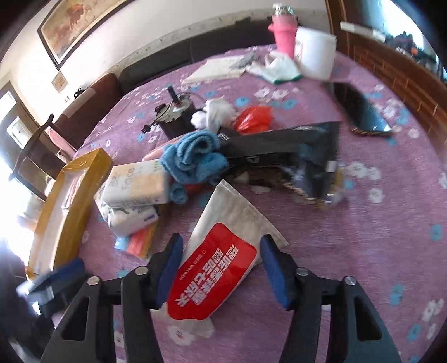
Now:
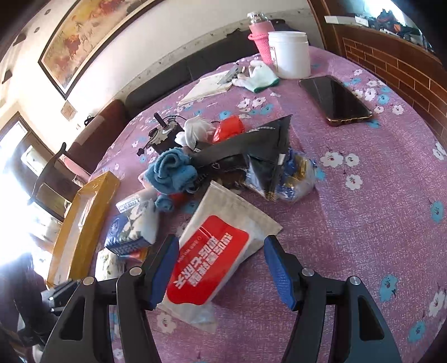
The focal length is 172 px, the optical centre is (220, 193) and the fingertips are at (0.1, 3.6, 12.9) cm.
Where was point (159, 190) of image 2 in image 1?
[177, 178]
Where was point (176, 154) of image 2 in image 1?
[211, 138]
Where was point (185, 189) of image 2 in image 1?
[209, 180]
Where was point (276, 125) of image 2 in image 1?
[326, 128]
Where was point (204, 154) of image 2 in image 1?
[236, 144]
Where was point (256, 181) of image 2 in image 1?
[308, 185]
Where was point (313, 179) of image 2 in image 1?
[345, 188]
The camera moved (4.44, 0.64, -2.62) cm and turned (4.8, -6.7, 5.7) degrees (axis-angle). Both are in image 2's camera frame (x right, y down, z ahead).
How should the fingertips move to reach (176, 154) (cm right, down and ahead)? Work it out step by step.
Same point in image 1: (211, 138)
Lens distortion: small
With the camera's turn undone = (211, 138) rotated by (-4.8, 6.7, -5.7) degrees = (227, 154)
Disparity in x = 227 - 176 = 51 px
Pixels from centre = 227 - 220 = 7 px
Depth = (focal length * move right - pixels from centre * move ahead) / disparity = (172 * 4.44 - 7 * (-2.62)) / 51 = (763.68 - (-18.34)) / 51 = 782.02 / 51 = 15.3 cm
Right of the camera ~ -4.1 cm
Down from the camera ~ -3.6 cm
Offset = (right, down, depth) - fingertips = (-4.1, -3.6, 15.3) - (0.1, 3.6, 12.9) = (-4.2, -7.2, 2.4) cm
Between the fingers? no
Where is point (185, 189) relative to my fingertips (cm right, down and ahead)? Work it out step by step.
Same point in image 1: (209, 180)
Lens distortion: small
With the camera's turn undone = (209, 180) rotated by (-4.8, 6.7, -5.7) degrees = (229, 195)
Disparity in x = 229 - 185 = 44 px
Pixels from centre = 229 - 220 = 9 px
Depth = (focal length * move right - pixels from centre * move ahead) / disparity = (172 * 4.44 - 9 * (-2.62)) / 44 = (763.68 - (-23.58)) / 44 = 787.26 / 44 = 17.9 cm
Right of the camera = (x - centre x) * depth / focal length = (185 - 220) * 17.9 / 172 = -3.6 cm
Down from the camera = (y - centre y) * depth / focal length = (189 - 193) * 17.9 / 172 = -0.4 cm
Offset = (right, down, depth) - fingertips = (-3.6, -0.4, 17.9) - (0.1, 3.6, 12.9) = (-3.7, -4.0, 5.0) cm
Between the fingers? no
